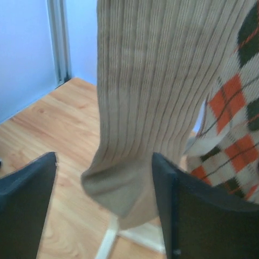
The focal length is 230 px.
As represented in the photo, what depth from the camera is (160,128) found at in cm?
14.3

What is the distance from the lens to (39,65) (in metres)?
0.545

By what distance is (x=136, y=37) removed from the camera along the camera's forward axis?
0.106m

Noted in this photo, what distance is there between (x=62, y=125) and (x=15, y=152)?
0.345ft

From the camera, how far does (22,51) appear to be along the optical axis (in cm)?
48.8

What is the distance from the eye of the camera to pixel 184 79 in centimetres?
12.2

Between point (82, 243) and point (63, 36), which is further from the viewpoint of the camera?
point (63, 36)

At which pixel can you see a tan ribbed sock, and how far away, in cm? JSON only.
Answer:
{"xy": [145, 81], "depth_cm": 12.0}

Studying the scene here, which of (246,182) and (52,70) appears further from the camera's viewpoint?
(52,70)

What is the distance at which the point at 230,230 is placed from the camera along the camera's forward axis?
5.1cm

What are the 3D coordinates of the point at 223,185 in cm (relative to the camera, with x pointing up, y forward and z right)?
(-6.8, 29.0, 11.3)

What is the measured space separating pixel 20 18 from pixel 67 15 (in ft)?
0.348

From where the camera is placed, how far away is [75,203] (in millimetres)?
351

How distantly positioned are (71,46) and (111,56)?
498 millimetres

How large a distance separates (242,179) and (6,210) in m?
0.264

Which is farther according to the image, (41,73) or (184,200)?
(41,73)

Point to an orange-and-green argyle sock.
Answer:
(257,81)

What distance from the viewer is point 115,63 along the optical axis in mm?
113

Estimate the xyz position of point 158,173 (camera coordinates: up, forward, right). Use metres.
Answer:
(-0.021, 0.115, 0.014)
